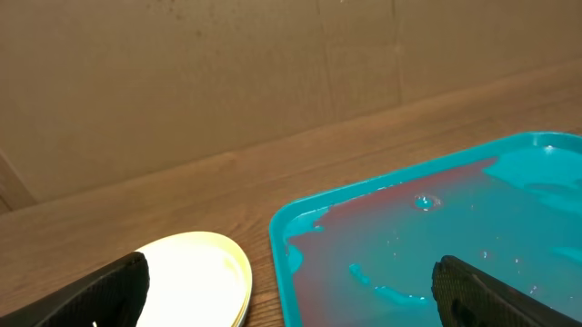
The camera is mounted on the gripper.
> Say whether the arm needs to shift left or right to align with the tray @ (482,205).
right
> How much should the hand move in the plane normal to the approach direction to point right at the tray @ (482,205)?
right 21.1 cm and down 11.2 cm
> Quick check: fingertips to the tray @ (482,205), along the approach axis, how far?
roughly 20.1 cm
